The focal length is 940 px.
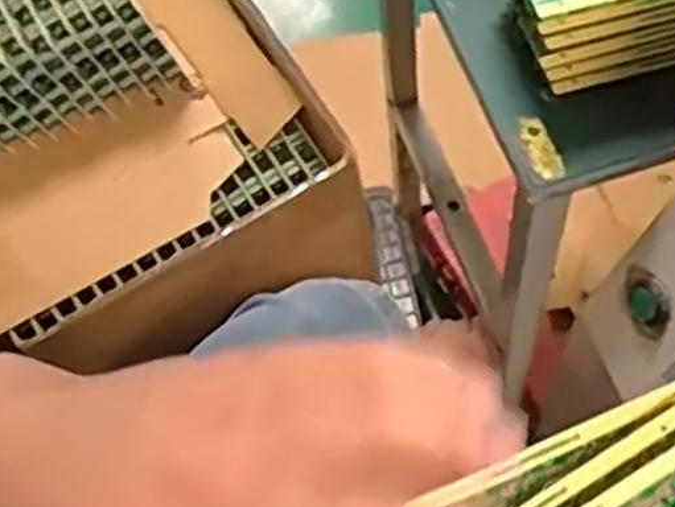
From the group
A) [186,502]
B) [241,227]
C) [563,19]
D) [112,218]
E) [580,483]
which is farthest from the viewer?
[112,218]

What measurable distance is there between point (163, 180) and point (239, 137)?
2.52 inches

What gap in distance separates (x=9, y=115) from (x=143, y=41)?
0.106 metres

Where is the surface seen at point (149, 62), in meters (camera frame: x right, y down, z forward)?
(-0.136, -0.140, 0.709)

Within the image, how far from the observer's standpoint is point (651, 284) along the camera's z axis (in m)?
0.613

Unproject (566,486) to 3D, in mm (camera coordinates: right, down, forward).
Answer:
(89, 91, 360)

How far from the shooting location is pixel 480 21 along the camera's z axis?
0.653 meters

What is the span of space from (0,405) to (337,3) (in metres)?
1.579

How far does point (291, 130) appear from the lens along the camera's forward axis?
2.402 ft

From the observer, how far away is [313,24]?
172.1 centimetres

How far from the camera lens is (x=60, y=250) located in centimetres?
68.2

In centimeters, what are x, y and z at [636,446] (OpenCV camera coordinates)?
(11.7, 7.6, 36.1)

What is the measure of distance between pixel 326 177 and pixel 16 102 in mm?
233

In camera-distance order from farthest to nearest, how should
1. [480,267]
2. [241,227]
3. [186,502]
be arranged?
[480,267]
[241,227]
[186,502]

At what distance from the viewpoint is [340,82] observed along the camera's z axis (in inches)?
56.02

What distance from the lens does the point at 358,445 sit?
11.31 inches

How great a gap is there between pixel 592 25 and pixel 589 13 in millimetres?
10

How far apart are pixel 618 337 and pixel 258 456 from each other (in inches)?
16.10

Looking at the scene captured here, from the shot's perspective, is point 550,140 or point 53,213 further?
point 53,213

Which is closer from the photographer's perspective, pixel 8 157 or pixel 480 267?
pixel 8 157

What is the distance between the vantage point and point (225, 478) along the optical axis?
0.298m

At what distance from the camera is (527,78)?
59.8 cm

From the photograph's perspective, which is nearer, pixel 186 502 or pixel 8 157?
pixel 186 502
